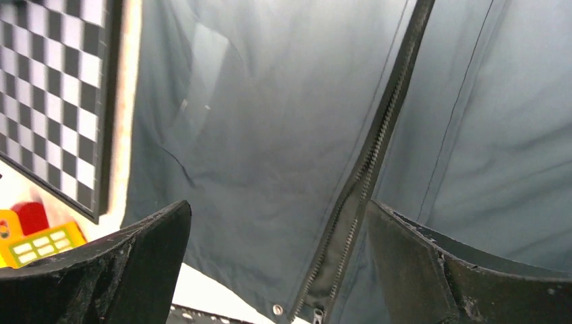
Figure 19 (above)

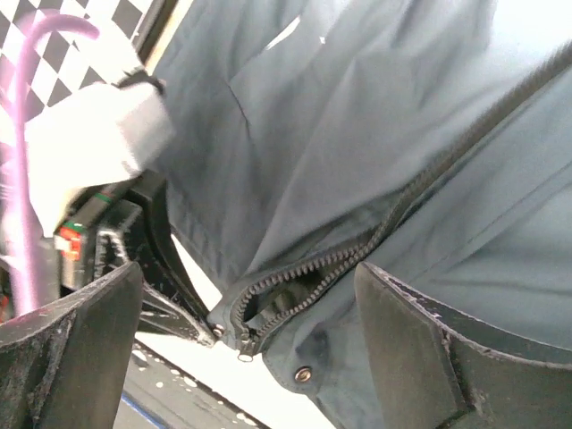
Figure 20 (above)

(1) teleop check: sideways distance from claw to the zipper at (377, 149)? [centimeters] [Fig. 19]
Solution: right 7.8 cm
